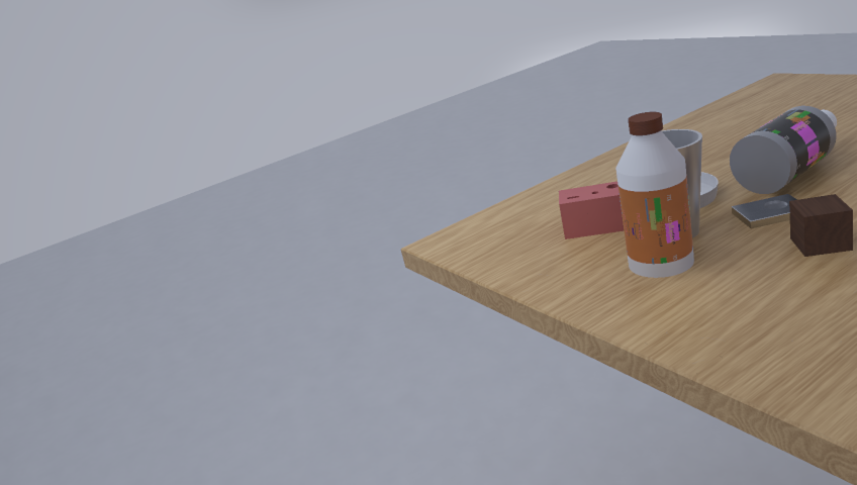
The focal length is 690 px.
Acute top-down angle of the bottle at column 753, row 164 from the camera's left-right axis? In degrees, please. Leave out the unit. 38
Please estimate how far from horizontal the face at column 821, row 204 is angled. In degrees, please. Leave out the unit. 0
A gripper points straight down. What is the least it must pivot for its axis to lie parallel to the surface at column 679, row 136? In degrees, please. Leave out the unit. 6
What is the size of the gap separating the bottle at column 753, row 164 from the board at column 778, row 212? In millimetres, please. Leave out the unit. 13
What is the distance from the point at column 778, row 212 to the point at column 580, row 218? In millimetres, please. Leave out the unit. 201
